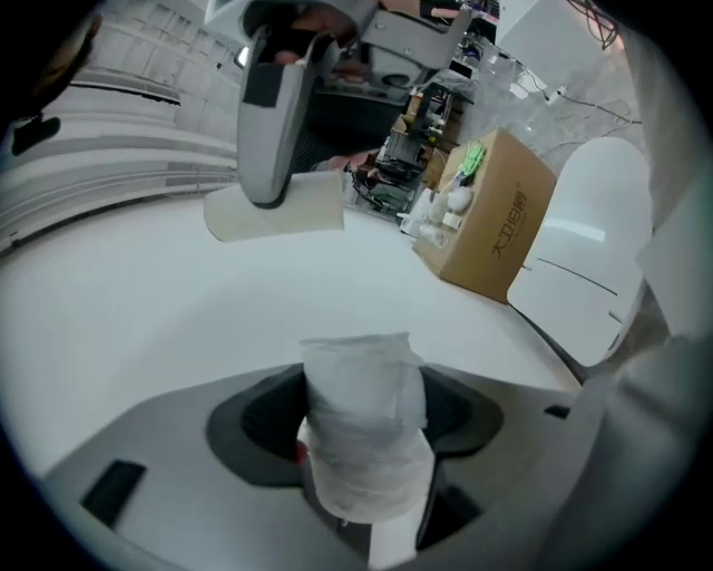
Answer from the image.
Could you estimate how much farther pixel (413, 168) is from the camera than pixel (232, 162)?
Approx. 222.2 centimeters.
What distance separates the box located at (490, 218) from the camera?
Approx. 63.1 centimeters.
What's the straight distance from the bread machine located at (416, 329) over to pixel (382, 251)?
No bread machine visible.
